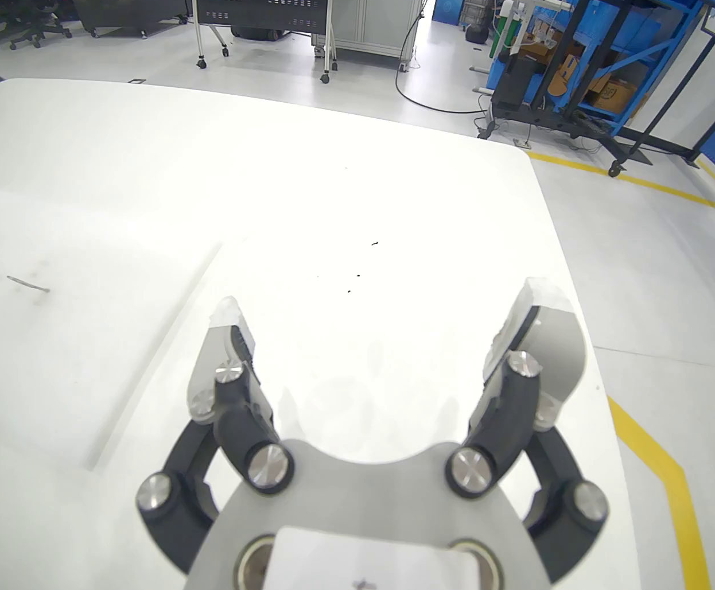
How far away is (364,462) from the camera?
0.616ft

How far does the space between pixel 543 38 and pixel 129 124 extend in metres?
2.675

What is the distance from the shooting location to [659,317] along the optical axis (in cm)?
107.0

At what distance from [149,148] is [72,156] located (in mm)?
101

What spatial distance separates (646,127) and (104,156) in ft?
9.969

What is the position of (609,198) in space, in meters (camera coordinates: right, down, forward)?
(1.489, -0.565, 1.497)

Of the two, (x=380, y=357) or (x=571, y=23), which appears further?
(x=571, y=23)

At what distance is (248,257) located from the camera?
10.46 inches

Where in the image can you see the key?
(28, 283)

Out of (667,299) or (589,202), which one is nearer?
(667,299)

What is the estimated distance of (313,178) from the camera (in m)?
0.340

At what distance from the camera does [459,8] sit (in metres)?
3.392

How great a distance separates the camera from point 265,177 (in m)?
0.334

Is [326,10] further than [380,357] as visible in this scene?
Yes

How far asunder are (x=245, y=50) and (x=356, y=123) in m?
3.169

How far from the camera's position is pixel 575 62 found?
1.623 m

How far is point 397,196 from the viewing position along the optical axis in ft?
1.097

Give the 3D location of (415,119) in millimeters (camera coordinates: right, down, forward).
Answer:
(433, -1268, 1888)
